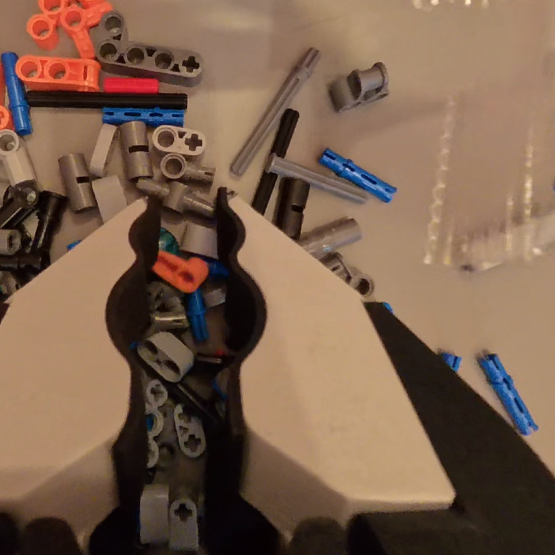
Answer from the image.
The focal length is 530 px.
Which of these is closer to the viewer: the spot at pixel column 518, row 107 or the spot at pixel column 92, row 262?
The spot at pixel column 92, row 262 is closer to the camera.
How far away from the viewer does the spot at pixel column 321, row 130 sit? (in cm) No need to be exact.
Around 16 cm.
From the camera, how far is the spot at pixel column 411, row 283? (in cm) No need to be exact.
Looks like 16 cm.
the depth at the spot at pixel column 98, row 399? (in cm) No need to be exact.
About 7 cm.
